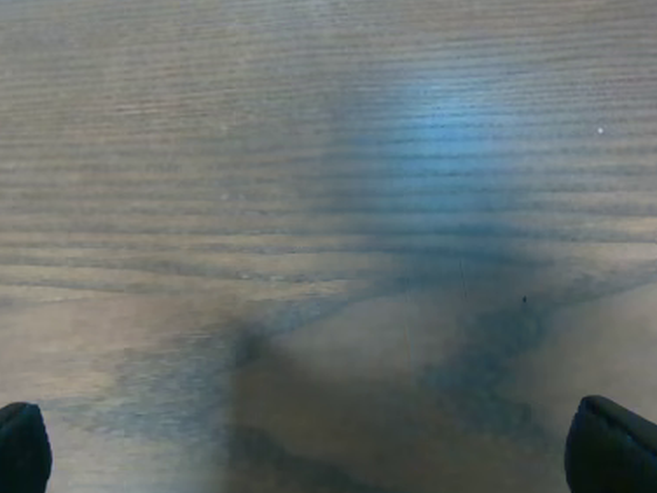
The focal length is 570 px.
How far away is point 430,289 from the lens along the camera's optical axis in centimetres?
18.8

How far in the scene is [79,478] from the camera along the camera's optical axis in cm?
17.1

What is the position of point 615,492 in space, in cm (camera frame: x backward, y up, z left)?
(-7.4, -3.1, -3.6)

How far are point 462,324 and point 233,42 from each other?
148 millimetres

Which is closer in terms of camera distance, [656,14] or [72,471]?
[72,471]

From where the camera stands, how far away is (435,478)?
16.6cm

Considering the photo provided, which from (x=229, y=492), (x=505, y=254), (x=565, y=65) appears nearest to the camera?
(x=229, y=492)

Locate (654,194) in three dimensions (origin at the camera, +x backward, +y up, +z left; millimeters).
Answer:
(-196, 17, -109)

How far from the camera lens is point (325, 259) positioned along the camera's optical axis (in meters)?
0.194

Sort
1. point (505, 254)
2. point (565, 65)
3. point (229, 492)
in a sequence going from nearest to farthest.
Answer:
point (229, 492)
point (505, 254)
point (565, 65)

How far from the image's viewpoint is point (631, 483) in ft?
0.233

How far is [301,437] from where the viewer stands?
17.2cm

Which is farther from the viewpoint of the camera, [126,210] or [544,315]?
[126,210]

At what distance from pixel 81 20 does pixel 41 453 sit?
216 millimetres

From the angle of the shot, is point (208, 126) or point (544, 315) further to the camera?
point (208, 126)

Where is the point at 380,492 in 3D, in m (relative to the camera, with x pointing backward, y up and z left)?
(-0.165, -0.070, -0.014)

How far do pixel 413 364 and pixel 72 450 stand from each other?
11.0 centimetres

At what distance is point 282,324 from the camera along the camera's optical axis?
186mm

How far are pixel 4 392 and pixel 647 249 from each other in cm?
21.5

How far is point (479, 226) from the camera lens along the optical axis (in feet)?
0.641

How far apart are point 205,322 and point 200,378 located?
0.060ft

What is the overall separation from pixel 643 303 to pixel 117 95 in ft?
0.681

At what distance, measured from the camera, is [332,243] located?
0.644 ft
